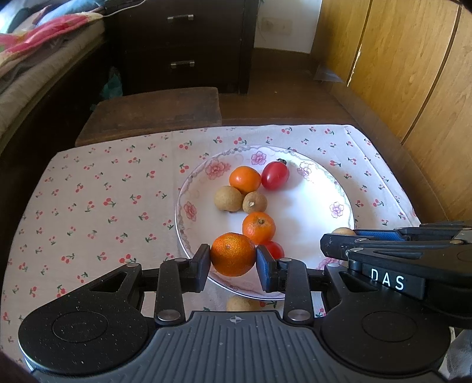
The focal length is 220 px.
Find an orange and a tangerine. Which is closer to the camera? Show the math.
Orange: pixel (232, 252), depth ≈ 14.2 cm
Tangerine: pixel (244, 178), depth ≈ 24.0 cm
Compare the depths: 14.2 < 24.0
Closer: orange
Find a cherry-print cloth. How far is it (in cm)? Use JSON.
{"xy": [100, 208], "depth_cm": 24.4}
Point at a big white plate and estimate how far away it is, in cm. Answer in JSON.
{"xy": [312, 205], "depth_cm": 25.0}
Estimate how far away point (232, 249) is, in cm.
14.3
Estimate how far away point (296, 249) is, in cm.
21.8
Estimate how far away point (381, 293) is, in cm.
6.4
